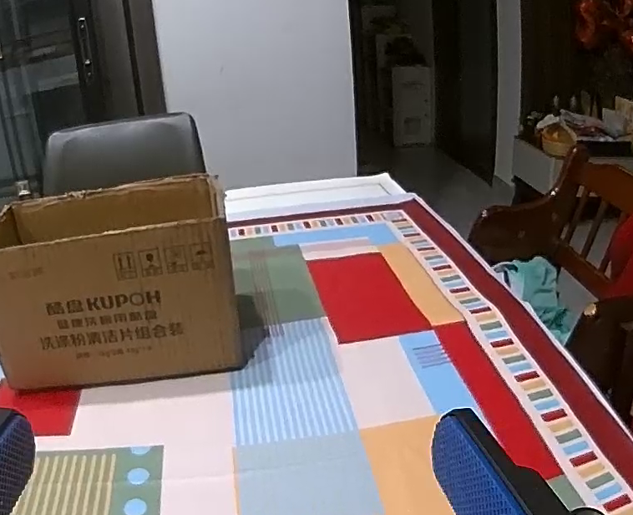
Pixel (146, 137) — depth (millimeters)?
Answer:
Pixel (146, 137) sits about 1098 mm away.
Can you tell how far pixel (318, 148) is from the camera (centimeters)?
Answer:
Around 166.6 cm.
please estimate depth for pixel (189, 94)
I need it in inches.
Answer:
The depth is 59.4 in.
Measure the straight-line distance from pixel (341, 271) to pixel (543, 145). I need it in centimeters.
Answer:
Straight line: 203.5 cm.
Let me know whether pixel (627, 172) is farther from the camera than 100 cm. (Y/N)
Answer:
N.
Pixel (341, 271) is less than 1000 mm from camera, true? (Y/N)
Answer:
Y.
